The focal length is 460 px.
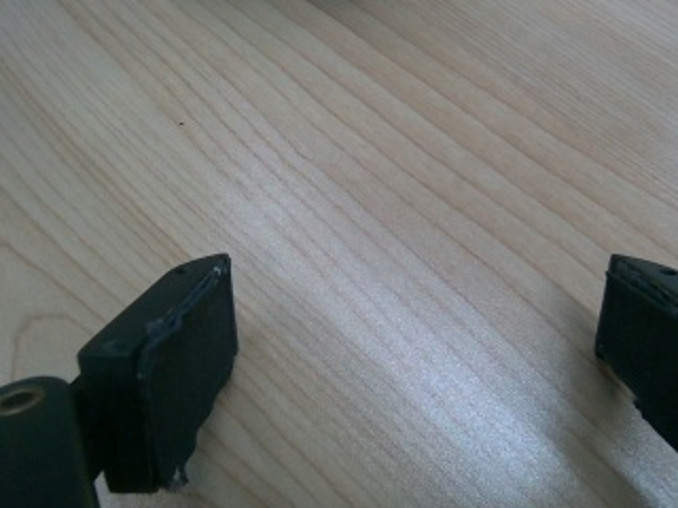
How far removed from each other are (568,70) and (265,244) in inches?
4.28

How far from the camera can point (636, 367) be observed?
75 millimetres

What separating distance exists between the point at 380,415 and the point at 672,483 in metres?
0.059

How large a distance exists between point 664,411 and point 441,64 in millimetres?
116

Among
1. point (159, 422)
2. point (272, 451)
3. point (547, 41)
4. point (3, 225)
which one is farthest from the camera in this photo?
point (547, 41)

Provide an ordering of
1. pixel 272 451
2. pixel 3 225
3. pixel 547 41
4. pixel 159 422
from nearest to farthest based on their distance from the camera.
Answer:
pixel 159 422, pixel 272 451, pixel 3 225, pixel 547 41

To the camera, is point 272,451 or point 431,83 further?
point 431,83

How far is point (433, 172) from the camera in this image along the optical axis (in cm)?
12.4

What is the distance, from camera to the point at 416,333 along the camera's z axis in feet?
0.339

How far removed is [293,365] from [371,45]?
0.352 ft

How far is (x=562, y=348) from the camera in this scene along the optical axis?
99 mm

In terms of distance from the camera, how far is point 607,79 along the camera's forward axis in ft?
0.449

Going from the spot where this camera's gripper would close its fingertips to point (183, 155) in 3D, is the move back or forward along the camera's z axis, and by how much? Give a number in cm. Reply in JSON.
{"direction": "forward", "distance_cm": 2.2}

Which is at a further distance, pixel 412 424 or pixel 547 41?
pixel 547 41

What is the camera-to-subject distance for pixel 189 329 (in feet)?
0.232

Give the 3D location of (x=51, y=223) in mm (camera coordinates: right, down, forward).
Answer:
(-74, -8, 125)

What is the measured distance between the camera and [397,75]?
0.470ft

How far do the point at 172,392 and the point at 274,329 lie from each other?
4.1 centimetres

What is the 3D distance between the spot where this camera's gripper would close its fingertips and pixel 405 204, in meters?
0.021

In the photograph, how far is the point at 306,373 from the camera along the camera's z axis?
0.101 metres

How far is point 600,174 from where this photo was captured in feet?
0.394

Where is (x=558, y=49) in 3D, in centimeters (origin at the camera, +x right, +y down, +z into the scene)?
(7.2, -6.7, 14.5)

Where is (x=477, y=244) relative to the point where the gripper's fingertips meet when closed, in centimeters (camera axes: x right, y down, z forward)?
(1.7, -0.9, 0.2)

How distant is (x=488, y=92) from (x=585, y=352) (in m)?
0.082

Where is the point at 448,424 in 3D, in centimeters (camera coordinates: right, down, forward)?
(2.3, 3.5, 9.4)

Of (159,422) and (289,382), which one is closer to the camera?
(159,422)

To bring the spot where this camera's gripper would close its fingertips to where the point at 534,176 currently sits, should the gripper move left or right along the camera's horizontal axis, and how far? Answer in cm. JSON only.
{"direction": "right", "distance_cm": 3.5}
